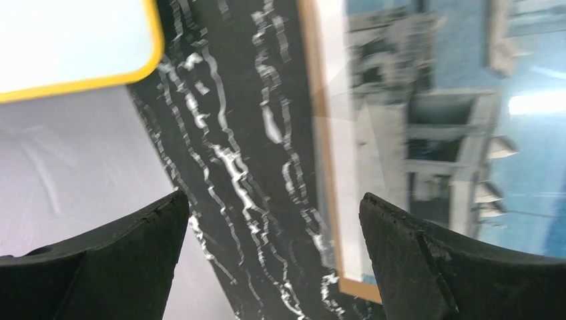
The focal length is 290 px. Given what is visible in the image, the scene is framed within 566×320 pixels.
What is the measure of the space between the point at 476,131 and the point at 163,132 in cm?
24.3

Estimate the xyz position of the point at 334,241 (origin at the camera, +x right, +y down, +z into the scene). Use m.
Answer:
(0.043, 0.060, 0.219)

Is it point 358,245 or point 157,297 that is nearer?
point 157,297

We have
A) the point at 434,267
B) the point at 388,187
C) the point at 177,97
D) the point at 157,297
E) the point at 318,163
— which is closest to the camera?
the point at 434,267

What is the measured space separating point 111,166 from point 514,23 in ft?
1.09

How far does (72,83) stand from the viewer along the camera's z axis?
17.9 cm

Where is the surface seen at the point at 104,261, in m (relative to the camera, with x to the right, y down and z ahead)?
(-0.047, 0.027, 0.077)

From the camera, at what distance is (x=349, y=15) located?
0.470 feet

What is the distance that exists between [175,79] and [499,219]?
0.770ft

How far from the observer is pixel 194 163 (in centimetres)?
26.7

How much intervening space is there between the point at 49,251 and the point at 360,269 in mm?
195

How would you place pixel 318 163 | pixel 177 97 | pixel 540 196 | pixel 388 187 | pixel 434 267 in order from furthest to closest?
pixel 177 97 → pixel 318 163 → pixel 388 187 → pixel 540 196 → pixel 434 267

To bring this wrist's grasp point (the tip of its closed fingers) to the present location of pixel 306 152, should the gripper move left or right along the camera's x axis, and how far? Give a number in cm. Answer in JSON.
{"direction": "right", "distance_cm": 2.2}

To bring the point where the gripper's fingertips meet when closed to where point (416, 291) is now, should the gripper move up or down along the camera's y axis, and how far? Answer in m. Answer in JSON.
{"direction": "down", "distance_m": 0.022}

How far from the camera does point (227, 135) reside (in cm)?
23.0

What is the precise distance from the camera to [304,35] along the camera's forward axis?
16.0 centimetres

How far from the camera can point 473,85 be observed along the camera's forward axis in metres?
0.13

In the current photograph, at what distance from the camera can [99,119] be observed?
11.50 inches

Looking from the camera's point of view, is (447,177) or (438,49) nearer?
(438,49)

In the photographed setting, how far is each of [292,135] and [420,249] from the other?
0.12 m

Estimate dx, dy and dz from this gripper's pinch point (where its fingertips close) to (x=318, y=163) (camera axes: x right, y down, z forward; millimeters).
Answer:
(30, -18, 47)

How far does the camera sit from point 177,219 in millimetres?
133

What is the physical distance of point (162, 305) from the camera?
4.59 inches

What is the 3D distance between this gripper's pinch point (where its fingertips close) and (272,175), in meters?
0.07

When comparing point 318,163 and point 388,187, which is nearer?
point 388,187

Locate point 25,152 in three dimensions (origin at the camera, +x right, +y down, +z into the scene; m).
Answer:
(-0.217, -0.009, 0.245)
